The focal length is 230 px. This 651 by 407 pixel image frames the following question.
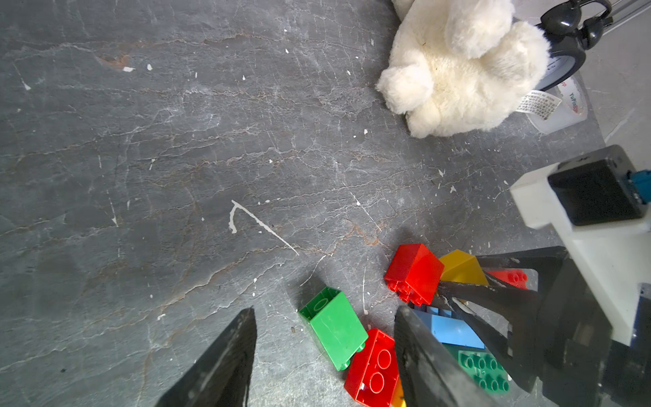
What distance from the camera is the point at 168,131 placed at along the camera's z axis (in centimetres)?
18.2

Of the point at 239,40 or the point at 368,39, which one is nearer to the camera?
the point at 239,40

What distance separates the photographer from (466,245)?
0.902 ft

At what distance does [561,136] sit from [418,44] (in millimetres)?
401

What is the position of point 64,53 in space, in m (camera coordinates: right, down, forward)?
(-0.193, -0.097, 0.168)

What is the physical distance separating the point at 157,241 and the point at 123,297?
3.7 centimetres

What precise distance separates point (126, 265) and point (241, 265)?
0.242 ft

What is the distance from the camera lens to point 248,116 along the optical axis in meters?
0.21

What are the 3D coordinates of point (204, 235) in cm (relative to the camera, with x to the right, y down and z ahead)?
(-9.2, 3.0, 17.5)

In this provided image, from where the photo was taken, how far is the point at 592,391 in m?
0.12

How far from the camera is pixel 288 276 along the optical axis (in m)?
0.19

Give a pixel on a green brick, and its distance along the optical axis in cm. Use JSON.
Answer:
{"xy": [335, 327], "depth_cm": 16.5}

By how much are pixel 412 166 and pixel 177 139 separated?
239 mm

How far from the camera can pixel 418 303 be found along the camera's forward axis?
0.654 feet

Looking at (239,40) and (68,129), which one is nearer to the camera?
(68,129)

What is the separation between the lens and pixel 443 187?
11.14 inches

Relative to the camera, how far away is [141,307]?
15.2 cm

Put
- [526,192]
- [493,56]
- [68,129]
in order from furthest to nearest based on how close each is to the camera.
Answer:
1. [493,56]
2. [68,129]
3. [526,192]
